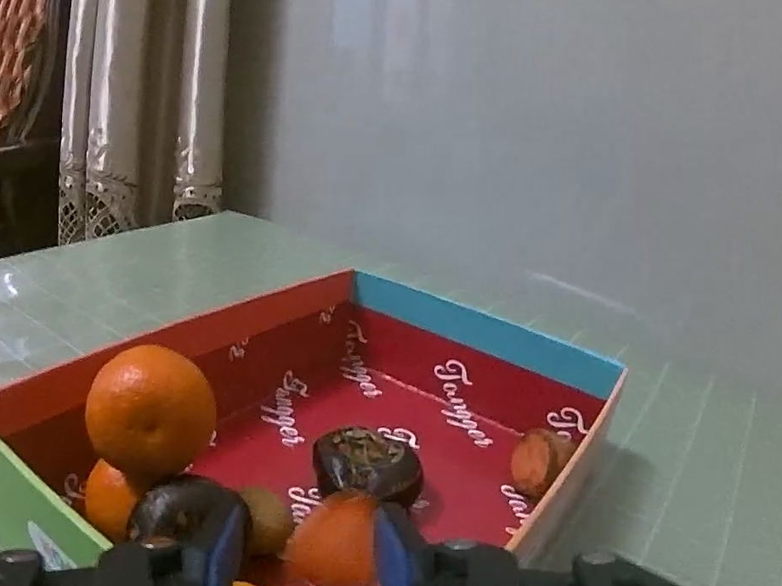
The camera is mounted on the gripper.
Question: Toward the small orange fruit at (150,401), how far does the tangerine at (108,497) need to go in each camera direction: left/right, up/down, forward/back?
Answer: Right: 22 mm, up: 35 mm, back: 22 mm.

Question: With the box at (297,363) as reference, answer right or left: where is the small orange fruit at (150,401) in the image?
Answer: Left.

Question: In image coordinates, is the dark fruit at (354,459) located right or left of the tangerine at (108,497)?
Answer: Right.

